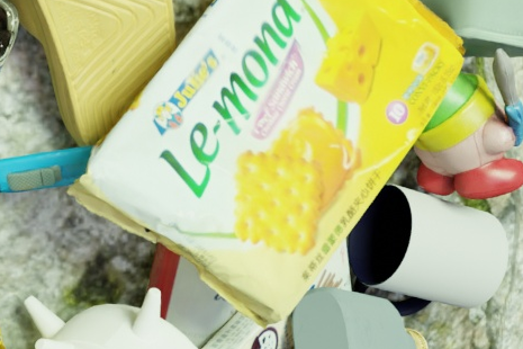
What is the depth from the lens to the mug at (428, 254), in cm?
80.8
